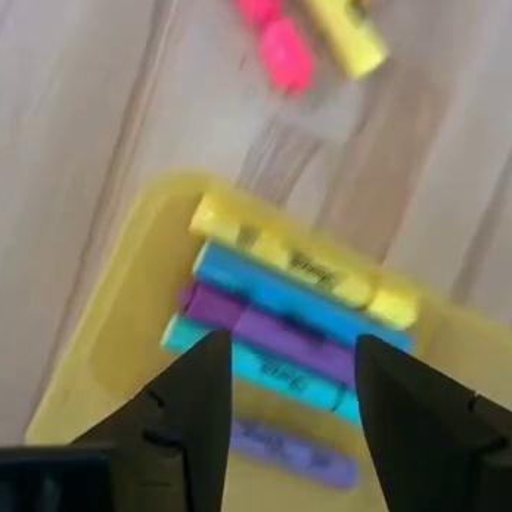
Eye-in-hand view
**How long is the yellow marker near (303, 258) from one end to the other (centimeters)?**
Roughly 12 cm

